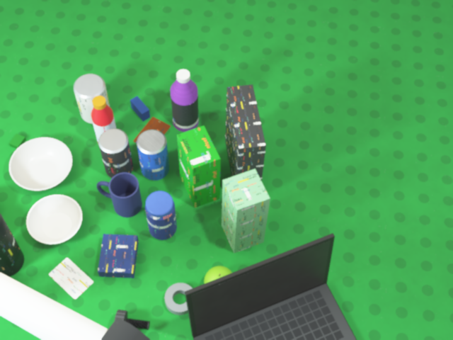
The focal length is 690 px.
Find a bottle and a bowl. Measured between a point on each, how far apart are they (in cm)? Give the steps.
Bottle: at (102, 116), depth ≈ 155.9 cm
Bowl: at (40, 163), depth ≈ 163.3 cm
Gap across the image ≈ 19.1 cm
Depth gap = 163.3 - 155.9 = 7.4 cm
Total distance = sqrt(gap across the image^2 + depth gap^2) = sqrt(19.1^2 + 7.4^2) = 20.5 cm
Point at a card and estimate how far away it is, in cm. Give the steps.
Location: (71, 278)
Edge pixels: (57, 265), (84, 291)
Size in the image = sqrt((84 - 57)^2 + (291 - 265)^2) = 37 px
Actual size ≈ 8.5 cm
Distance = focal length * actual size / size in the image = 690 * 8.5 / 37 = 158.5 cm
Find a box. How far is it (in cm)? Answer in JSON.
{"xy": [244, 210], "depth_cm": 136.6}
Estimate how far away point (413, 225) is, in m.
1.57
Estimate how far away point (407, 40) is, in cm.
186.0
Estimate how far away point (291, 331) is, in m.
1.43
